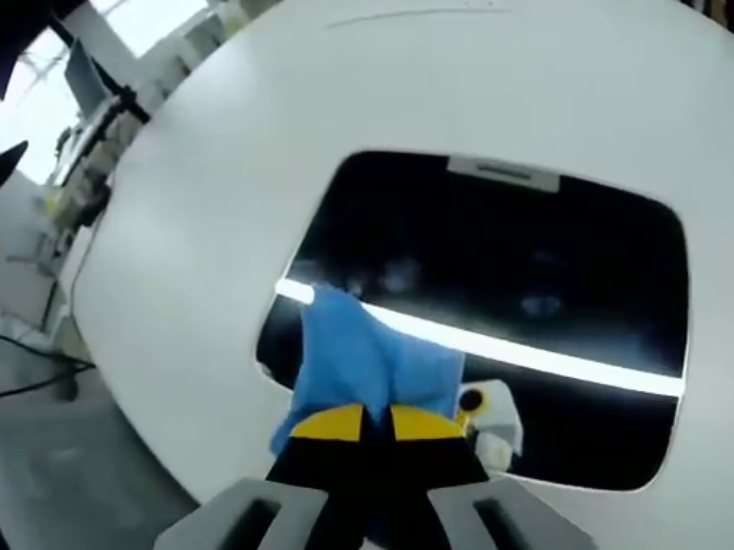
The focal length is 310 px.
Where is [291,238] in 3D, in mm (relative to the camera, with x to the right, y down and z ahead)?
(-49, -23, 192)

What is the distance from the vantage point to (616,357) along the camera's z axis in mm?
99

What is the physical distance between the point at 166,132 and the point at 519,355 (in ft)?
1.91

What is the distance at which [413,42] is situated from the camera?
0.26 metres

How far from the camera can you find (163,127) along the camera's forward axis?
42.9 cm

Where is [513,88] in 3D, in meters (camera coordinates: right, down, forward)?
(0.117, -0.147, 0.188)

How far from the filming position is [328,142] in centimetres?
22.3

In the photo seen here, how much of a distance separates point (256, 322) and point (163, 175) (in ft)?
0.97

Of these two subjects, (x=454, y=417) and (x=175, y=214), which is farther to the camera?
(x=175, y=214)

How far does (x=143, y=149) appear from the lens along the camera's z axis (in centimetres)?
42.8

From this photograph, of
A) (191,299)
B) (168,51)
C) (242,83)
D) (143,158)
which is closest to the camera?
(191,299)

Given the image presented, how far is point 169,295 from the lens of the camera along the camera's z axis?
0.22 meters

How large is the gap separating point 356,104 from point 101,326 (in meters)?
0.36

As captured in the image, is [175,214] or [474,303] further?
[175,214]

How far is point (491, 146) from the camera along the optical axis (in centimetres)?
17.2

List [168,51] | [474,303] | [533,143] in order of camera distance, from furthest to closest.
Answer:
1. [168,51]
2. [533,143]
3. [474,303]

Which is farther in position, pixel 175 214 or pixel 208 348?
pixel 175 214

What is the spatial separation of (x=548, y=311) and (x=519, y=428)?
0.175ft

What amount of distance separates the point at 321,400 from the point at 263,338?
0.214 ft

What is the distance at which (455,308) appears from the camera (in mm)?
136

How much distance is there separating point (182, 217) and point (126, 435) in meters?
0.21

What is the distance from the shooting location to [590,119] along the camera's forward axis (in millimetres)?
155

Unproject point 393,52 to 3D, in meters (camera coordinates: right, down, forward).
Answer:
(0.030, -0.237, 0.261)
